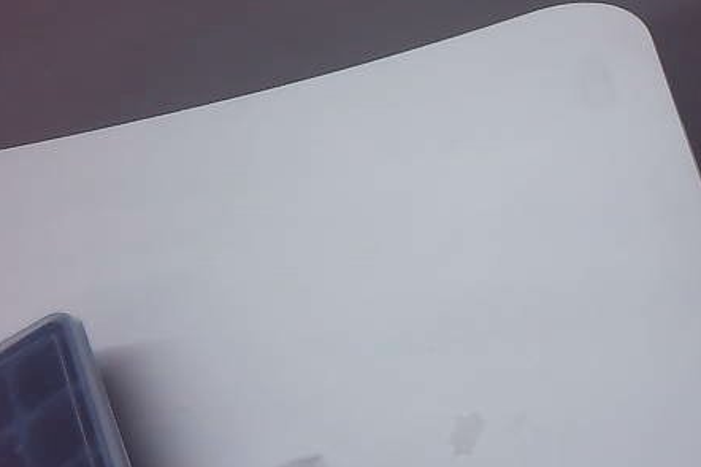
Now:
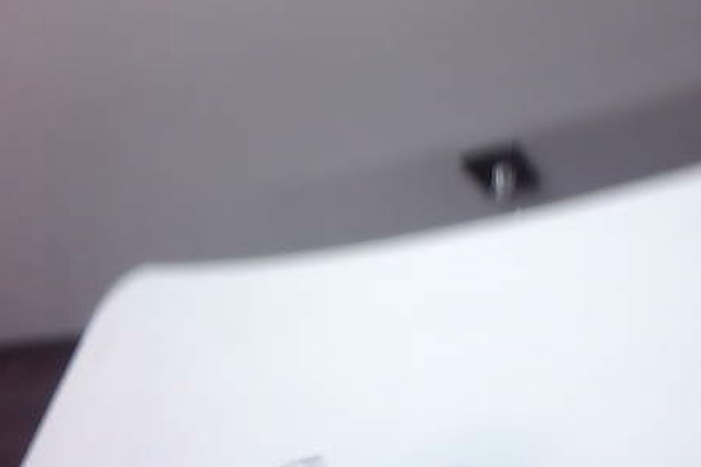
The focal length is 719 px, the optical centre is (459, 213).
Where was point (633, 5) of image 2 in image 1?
out of view
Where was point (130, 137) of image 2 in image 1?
out of view
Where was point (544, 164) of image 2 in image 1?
hidden
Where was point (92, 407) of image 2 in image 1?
out of view
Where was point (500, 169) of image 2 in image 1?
hidden
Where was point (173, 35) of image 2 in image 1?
out of view
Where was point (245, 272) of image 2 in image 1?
out of view
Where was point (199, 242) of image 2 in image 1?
out of view
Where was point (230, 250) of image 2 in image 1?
out of view
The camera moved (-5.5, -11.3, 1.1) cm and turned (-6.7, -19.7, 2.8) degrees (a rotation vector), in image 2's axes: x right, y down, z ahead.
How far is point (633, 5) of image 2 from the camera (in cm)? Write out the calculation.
Match in image 1: out of view, so can't triangulate
Depth by eye ~ 72.8 cm
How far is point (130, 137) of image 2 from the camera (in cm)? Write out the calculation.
Match in image 1: out of view, so can't triangulate
Depth by eye ~ 104.1 cm
